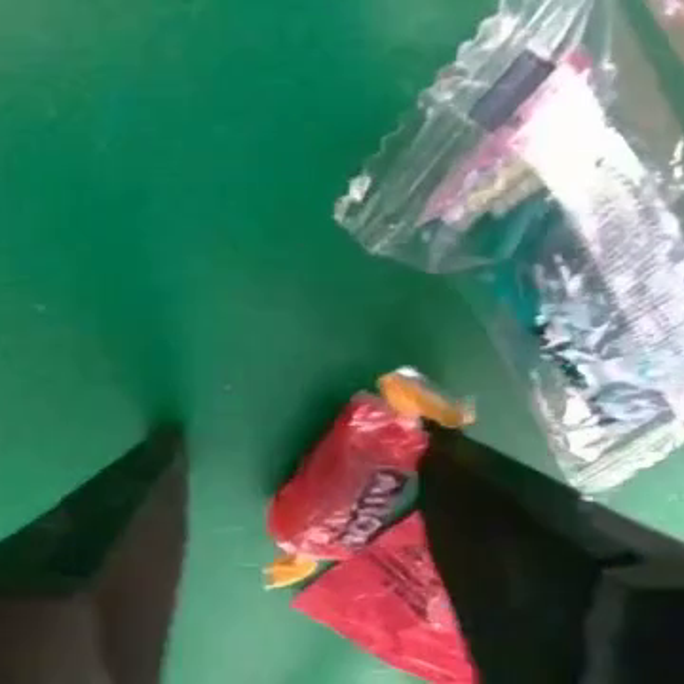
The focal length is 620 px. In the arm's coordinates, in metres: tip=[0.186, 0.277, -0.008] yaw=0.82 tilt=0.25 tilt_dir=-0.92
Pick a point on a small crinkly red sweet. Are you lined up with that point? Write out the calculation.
Small crinkly red sweet: pixel (342, 489)
Where the gripper would land: (313, 447)
Error right in the image ≈ 0.004 m
Error up in the image ≈ 0.005 m, after correcting for the viewing angle (in raw pixels, the point is below the landing spot)
Image right, in the arm's axes = (cos(yaw), sin(yaw)) = (cos(0.82), sin(0.82)) = (0.682, 0.731)
Image up, in the arm's axes = (-sin(yaw), cos(yaw)) = (-0.731, 0.682)
Move = error right × image right + error up × image up = 0.004 × (0.682, 0.731) + 0.005 × (-0.731, 0.682) = (-0.001, 0.006) m
New position = tip + move = (0.186, 0.277) + (-0.001, 0.006) = (0.185, 0.283) m
Distance to move = √((-0.001)² + 0.006²) = 0.006 m
Lined up (within 0.02 m)? 0.006 < 0.02, so yes
